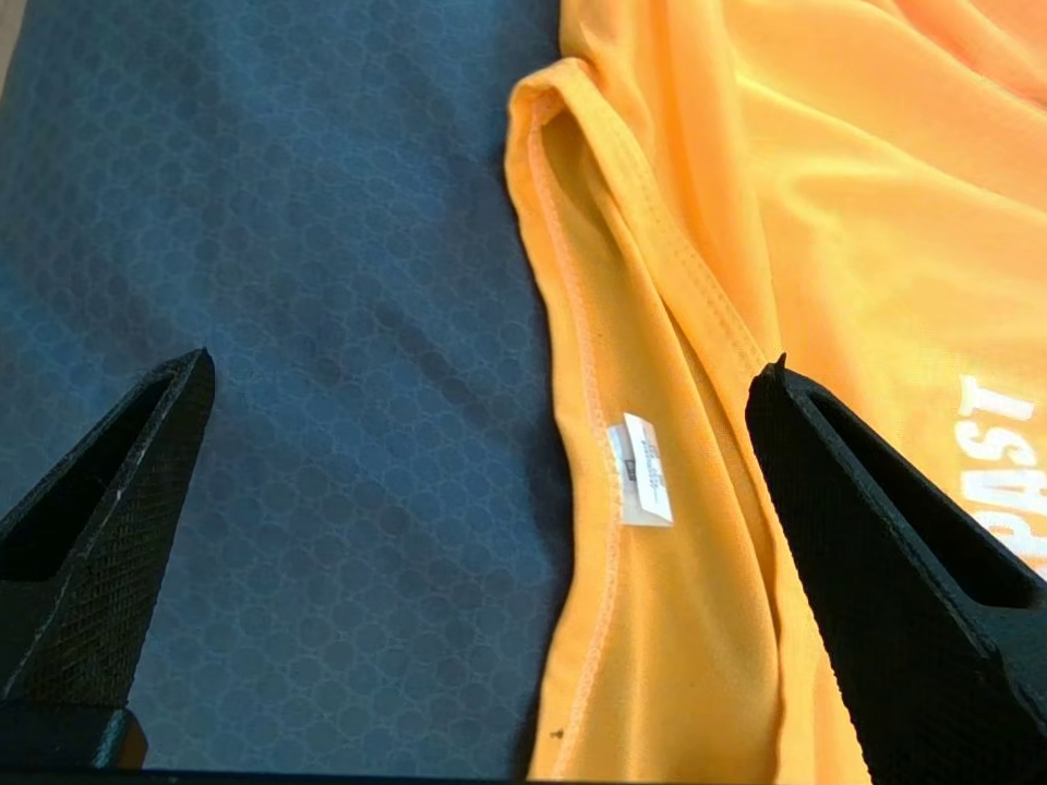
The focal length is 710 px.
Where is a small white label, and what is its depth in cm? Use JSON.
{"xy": [645, 514], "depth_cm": 15.3}
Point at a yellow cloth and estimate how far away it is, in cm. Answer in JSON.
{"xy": [814, 172], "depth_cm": 18.2}
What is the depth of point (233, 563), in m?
0.160
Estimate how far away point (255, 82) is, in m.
0.179
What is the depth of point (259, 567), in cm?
16.0
